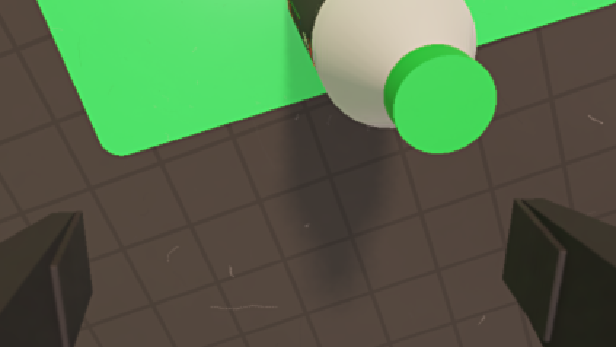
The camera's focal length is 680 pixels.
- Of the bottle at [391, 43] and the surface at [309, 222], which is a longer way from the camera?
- the surface at [309, 222]
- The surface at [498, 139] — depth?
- ~41.8 cm
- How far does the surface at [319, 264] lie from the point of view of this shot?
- ~44.1 cm
